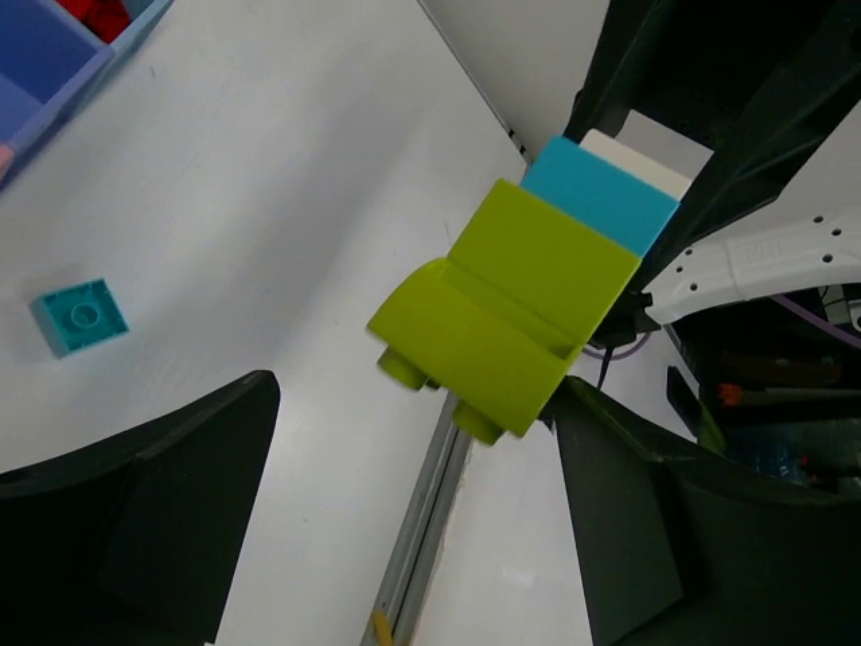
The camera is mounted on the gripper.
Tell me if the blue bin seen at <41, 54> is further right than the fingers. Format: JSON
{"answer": false}
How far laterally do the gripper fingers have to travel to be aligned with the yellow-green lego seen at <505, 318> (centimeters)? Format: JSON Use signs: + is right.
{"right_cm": 1.9}
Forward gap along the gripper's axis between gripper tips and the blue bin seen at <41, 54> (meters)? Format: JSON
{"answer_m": 0.188}
